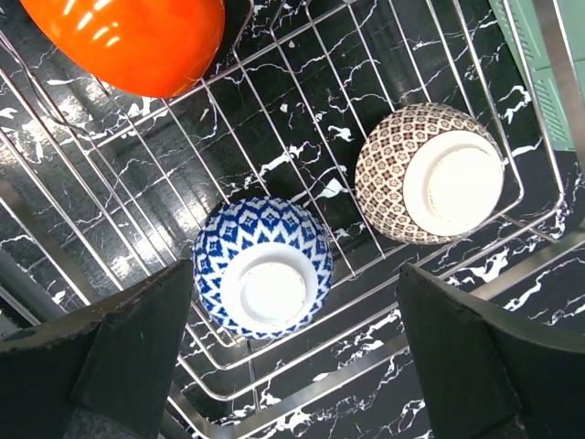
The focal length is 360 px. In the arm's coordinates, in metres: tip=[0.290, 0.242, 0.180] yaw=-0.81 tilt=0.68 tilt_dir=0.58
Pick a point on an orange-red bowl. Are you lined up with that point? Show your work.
Orange-red bowl: at (149, 48)
Where the gripper would land, going straight down: (272, 222)
Offset right in the picture ≈ -0.063 m
Offset up in the picture ≈ 0.100 m
Picture right, in the arm's axes = (cos(yaw), sin(yaw)) = (cos(-0.81), sin(-0.81)) = (0.689, -0.724)
Picture up, in the arm's axes = (-sin(yaw), cos(yaw)) = (0.724, 0.689)
Move = offset right × picture right + offset up × picture up = -0.063 × (0.689, -0.724) + 0.100 × (0.724, 0.689) = (0.029, 0.115) m
Target = tip + move = (0.290, 0.242) + (0.029, 0.115) = (0.319, 0.357) m
Distance to move = √(0.029² + 0.115²) = 0.119 m
Lined up (within 0.02 m)? 0.119 ≥ 0.02, so no
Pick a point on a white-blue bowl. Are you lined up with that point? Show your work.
White-blue bowl: at (262, 260)
Where the gripper would land, going straight down: (272, 222)
Offset right in the picture ≈ -0.009 m
Offset up in the picture ≈ -0.023 m
Picture right, in the arm's axes = (cos(yaw), sin(yaw)) = (cos(-0.81), sin(-0.81)) = (0.689, -0.724)
Picture up, in the arm's axes = (-sin(yaw), cos(yaw)) = (0.724, 0.689)
Move = offset right × picture right + offset up × picture up = -0.009 × (0.689, -0.724) + (-0.023) × (0.724, 0.689) = (-0.023, -0.009) m
Target = tip + move = (0.290, 0.242) + (-0.023, -0.009) = (0.267, 0.233) m
Distance to move = √((-0.023)² + (-0.009)²) = 0.025 m
Lined up (within 0.02 m)? 0.025 ≥ 0.02, so no
